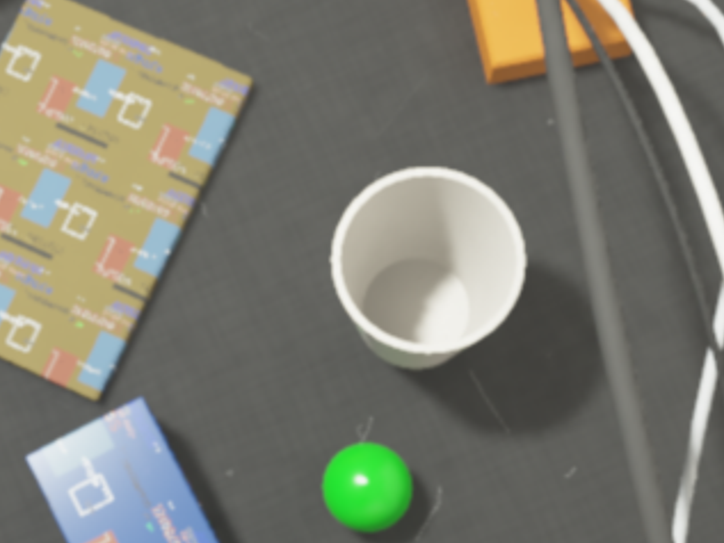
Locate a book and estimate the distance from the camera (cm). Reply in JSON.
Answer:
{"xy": [65, 192], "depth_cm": 85.7}

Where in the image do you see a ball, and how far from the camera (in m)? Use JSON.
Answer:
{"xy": [366, 487], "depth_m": 0.792}

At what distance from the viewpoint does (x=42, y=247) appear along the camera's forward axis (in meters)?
0.850

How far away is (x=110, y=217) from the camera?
85.4 centimetres

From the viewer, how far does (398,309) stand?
853 millimetres

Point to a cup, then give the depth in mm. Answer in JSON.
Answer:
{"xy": [428, 265], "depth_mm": 859}

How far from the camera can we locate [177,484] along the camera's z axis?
775 mm

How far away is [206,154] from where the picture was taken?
2.834 ft

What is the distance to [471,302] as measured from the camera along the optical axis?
84.7 cm
